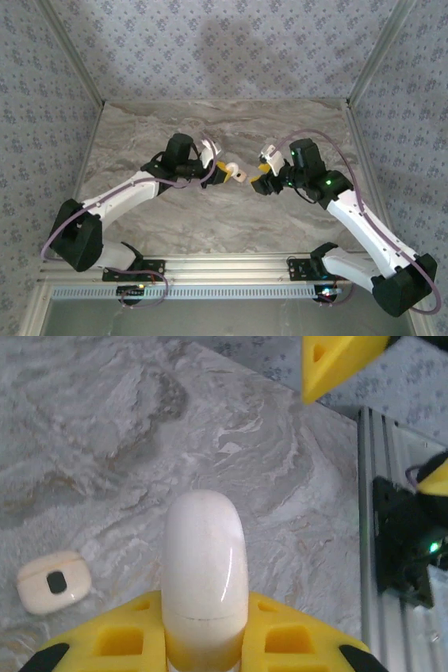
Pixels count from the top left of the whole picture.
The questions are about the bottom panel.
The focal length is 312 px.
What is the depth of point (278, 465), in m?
0.440
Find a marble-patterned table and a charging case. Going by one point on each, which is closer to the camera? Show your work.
Marble-patterned table: pixel (59, 423), depth ≈ 36.4 cm
Charging case: pixel (54, 584), depth ≈ 24.0 cm
Depths: 24.0 < 36.4
Answer: charging case
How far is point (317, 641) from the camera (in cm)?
6.3
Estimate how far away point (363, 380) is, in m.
0.595
